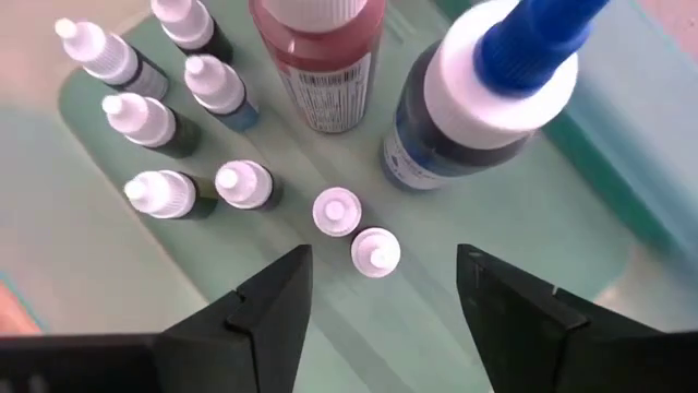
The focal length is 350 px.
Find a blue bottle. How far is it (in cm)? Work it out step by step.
Pixel: (491, 82)
Edge pixels: (446, 36), (537, 129)
Size in the image = √((537 − 446)² + (129 − 36)²) = 130 px
Real size ≈ 2.6 cm
Distance = focal length × real size ÷ size in the image = 350 × 2.6 ÷ 130 = 7.0 cm
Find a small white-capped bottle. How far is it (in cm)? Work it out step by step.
Pixel: (110, 59)
Edge pixels: (55, 26), (165, 91)
Size in the image = √((165 − 55)² + (91 − 26)²) = 128 px
Real size ≈ 4.7 cm
Distance = focal length × real size ÷ size in the image = 350 × 4.7 ÷ 128 = 12.9 cm
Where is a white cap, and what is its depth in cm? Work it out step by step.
Pixel: (338, 203)
Edge pixels: (312, 212), (361, 212)
Size in the image = 361 − 312 = 49 px
Real size ≈ 1.8 cm
Distance = focal length × real size ÷ size in the image = 350 × 1.8 ÷ 49 = 12.9 cm
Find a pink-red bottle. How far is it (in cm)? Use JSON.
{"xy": [321, 33], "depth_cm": 8.4}
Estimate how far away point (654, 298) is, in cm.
16.2
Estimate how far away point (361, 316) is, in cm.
16.2
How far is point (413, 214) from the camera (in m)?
0.166
